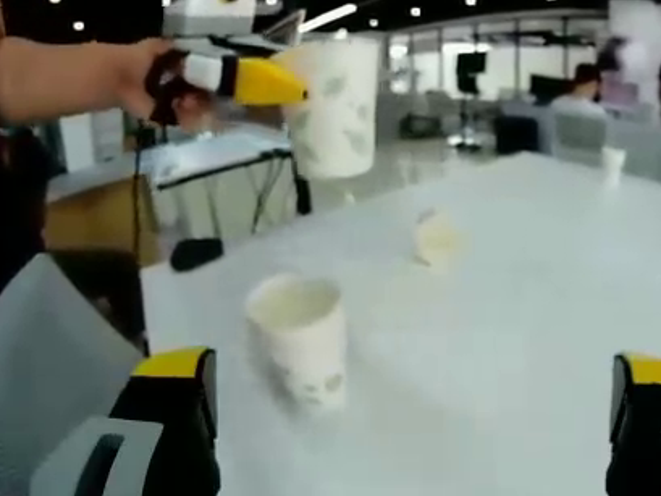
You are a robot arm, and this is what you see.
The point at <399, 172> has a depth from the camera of 382.9 cm.
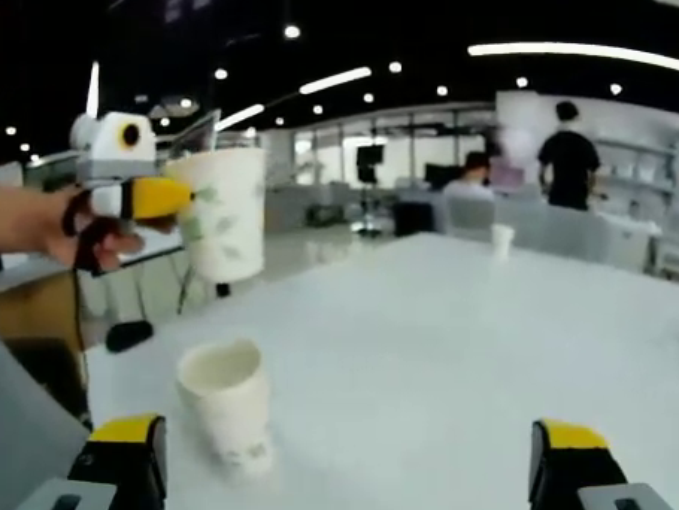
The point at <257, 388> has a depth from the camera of 21.1 cm.
